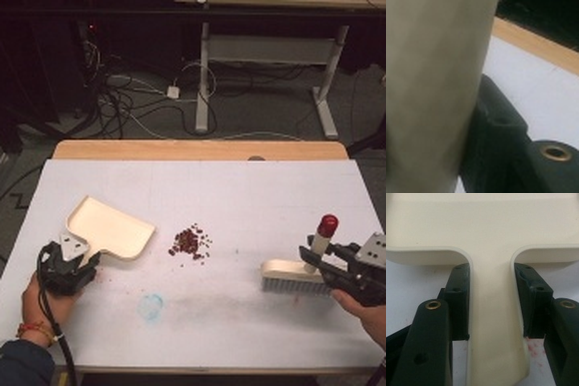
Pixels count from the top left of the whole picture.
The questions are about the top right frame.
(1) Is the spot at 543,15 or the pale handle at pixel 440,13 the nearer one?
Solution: pale handle at pixel 440,13
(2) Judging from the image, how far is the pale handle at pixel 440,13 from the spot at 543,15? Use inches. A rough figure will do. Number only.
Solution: 81
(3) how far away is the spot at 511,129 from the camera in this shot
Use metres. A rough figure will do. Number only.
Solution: 0.08
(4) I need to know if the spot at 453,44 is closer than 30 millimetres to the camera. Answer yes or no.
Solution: no
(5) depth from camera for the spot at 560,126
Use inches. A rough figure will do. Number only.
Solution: 15
